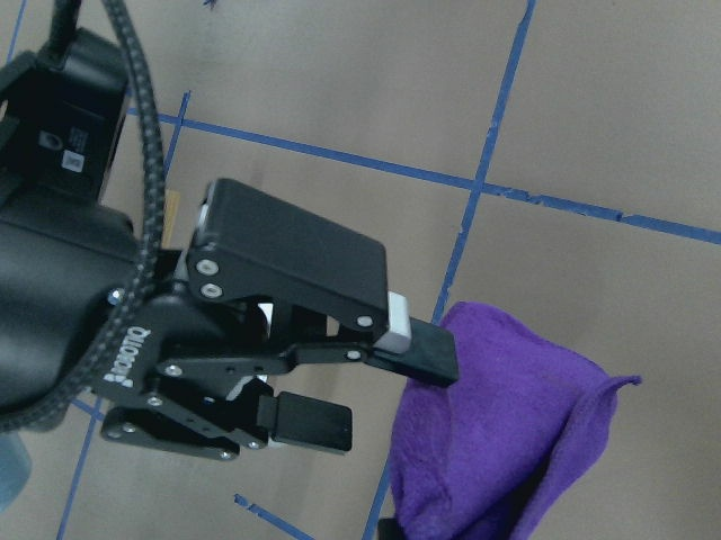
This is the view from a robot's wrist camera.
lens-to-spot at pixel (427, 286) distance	52 cm
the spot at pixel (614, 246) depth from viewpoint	45 cm
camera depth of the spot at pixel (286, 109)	61 cm
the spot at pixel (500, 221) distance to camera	49 cm
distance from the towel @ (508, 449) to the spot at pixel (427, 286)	30 cm
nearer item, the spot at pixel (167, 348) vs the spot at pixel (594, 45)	The spot at pixel (167, 348)
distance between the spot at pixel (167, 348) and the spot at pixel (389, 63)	45 cm
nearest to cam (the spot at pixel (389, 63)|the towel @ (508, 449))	The towel @ (508, 449)
